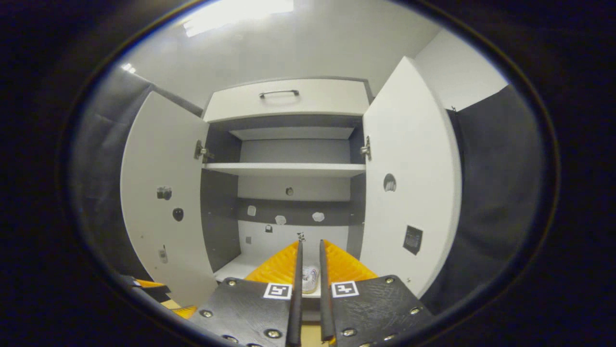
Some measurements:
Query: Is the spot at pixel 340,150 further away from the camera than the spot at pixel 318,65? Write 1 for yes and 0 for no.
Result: 0
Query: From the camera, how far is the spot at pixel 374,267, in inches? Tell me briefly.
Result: Somewhere near 9.7 in.
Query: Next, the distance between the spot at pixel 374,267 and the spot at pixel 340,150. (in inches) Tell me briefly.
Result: That's roughly 20.1 in.
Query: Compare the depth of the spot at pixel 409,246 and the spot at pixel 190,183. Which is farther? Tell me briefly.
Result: The spot at pixel 190,183 sits farther back.
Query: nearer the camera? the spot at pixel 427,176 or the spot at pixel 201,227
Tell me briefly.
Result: Pretty sure it's the spot at pixel 427,176.
